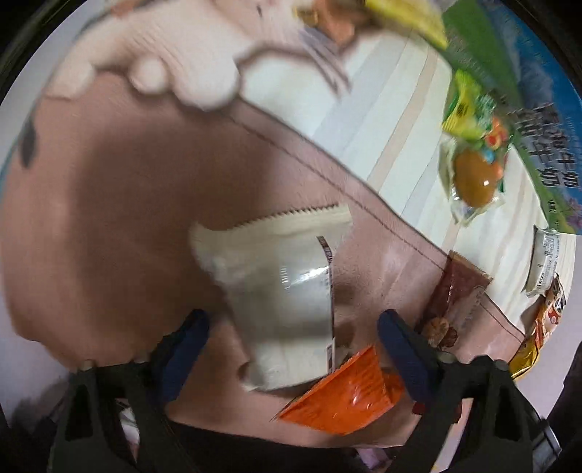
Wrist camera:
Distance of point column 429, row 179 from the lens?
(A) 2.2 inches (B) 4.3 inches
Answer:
B
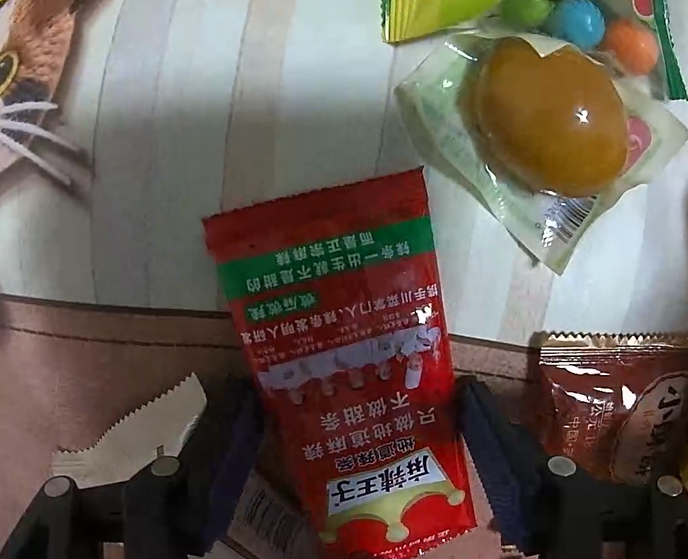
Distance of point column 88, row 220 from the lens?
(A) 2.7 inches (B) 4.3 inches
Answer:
B
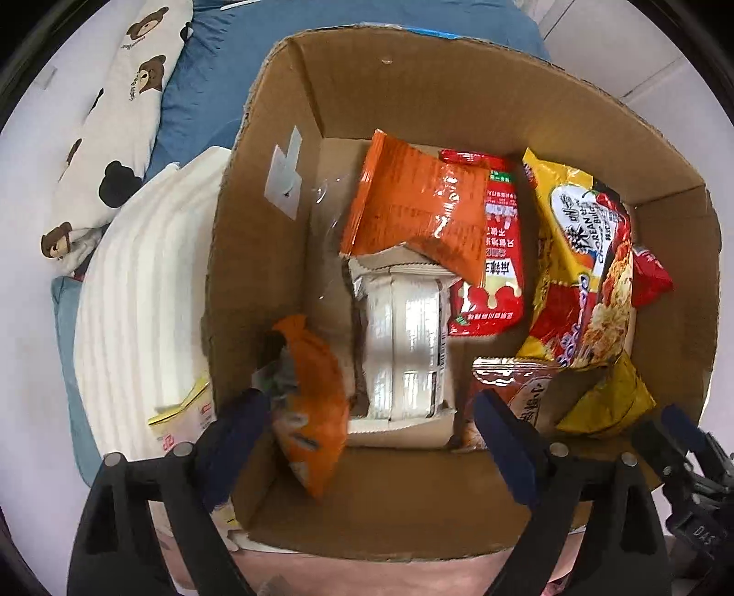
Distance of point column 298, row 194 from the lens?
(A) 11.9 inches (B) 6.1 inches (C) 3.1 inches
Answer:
B
